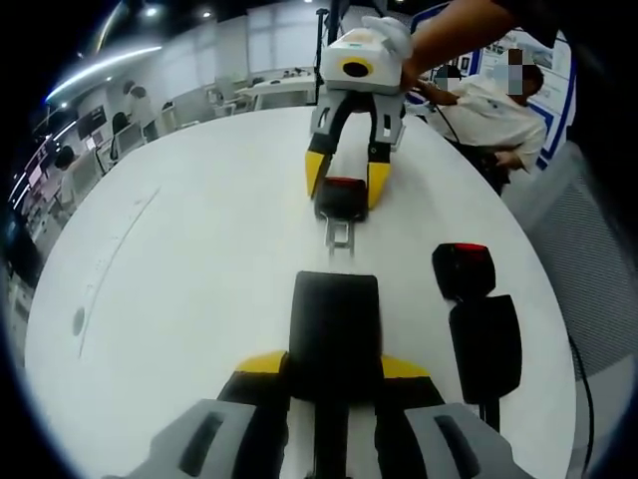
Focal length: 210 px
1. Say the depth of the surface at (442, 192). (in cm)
Maybe 24.6 cm.
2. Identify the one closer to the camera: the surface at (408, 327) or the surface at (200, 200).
The surface at (408, 327) is the nearer one.
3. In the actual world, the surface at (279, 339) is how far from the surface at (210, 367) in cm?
Roughly 5.5 cm.
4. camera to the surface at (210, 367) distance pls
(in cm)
The camera is 11.3 cm from the surface at (210, 367).
